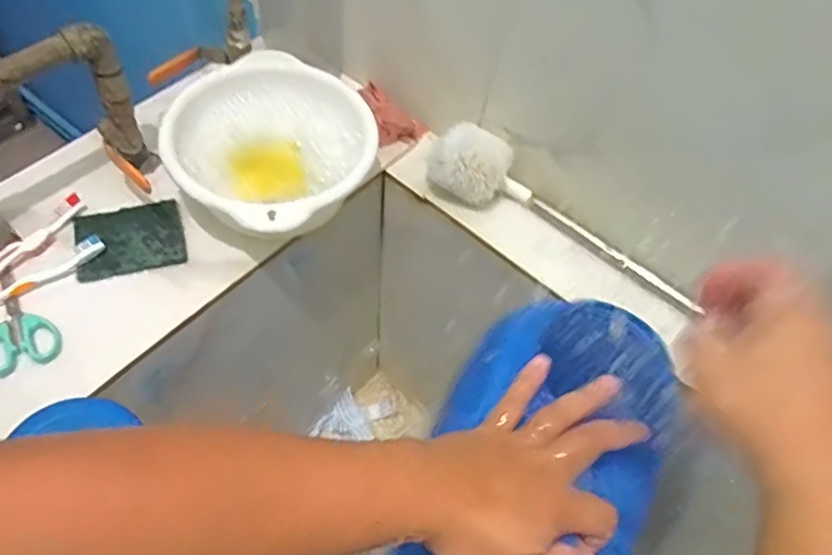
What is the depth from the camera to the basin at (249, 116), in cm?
62.6
